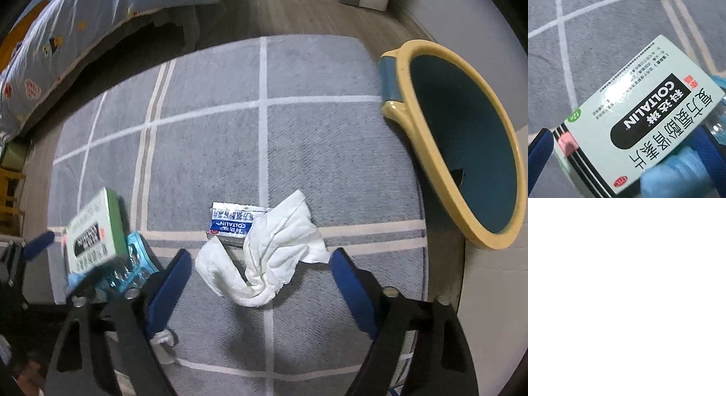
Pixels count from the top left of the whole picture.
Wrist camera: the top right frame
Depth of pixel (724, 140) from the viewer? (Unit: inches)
4.8 inches.

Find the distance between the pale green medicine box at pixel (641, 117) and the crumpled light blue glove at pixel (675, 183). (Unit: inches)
1.9 inches.

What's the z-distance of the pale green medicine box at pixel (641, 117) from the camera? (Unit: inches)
4.7 inches.

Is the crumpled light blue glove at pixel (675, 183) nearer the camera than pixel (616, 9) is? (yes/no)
Yes.

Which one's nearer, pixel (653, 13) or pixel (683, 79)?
Pixel (683, 79).

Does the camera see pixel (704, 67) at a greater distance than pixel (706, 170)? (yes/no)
Yes.

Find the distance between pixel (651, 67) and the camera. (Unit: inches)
5.0 inches.

